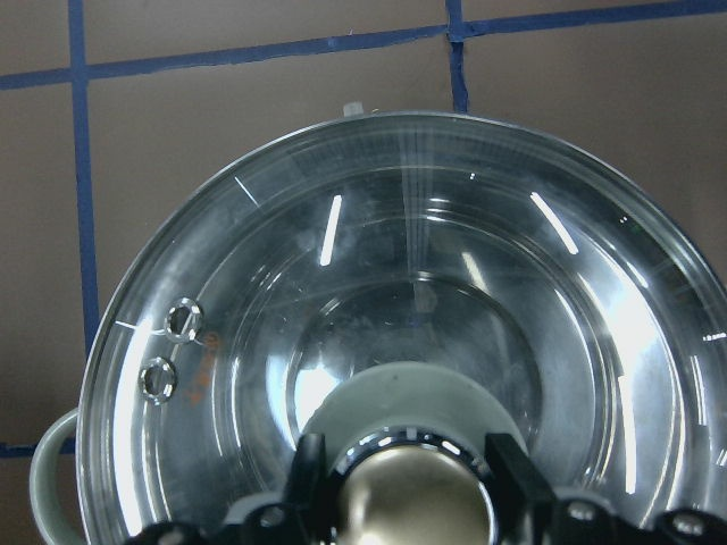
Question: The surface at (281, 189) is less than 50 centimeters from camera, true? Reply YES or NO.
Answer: YES

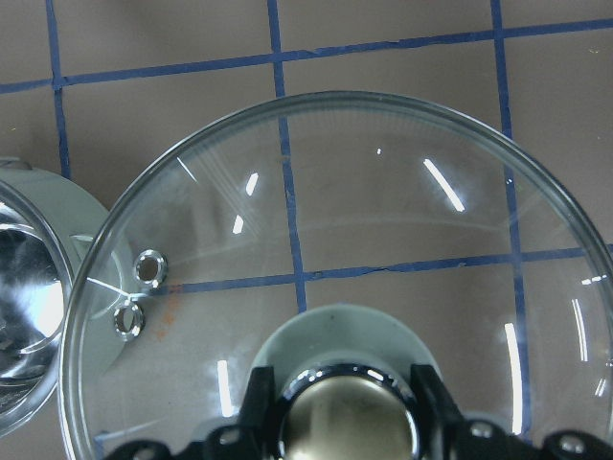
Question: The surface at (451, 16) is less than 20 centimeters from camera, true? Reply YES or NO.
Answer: NO

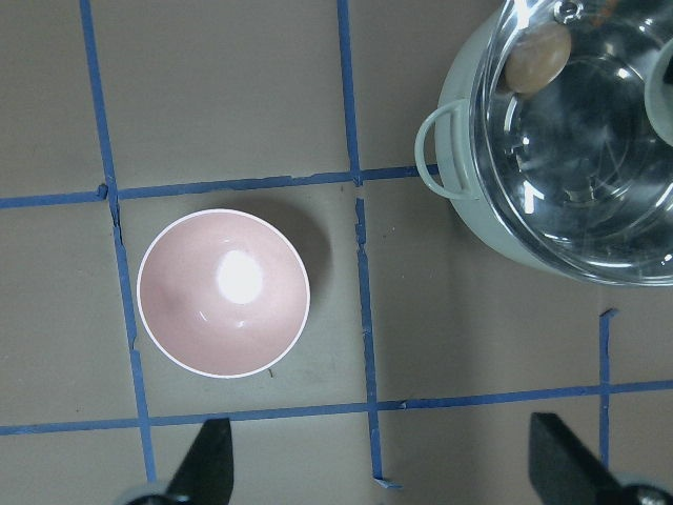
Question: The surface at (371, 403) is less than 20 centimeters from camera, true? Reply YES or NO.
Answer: NO

